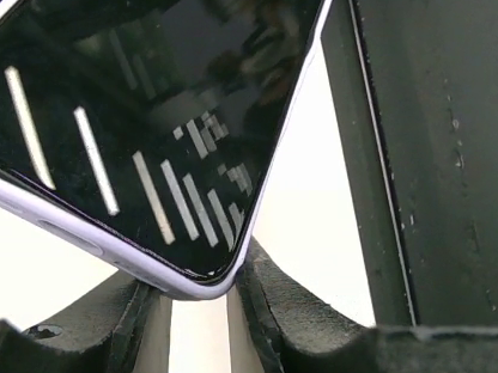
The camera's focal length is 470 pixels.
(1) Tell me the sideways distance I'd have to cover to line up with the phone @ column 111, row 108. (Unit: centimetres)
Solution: Left: 2.1 cm
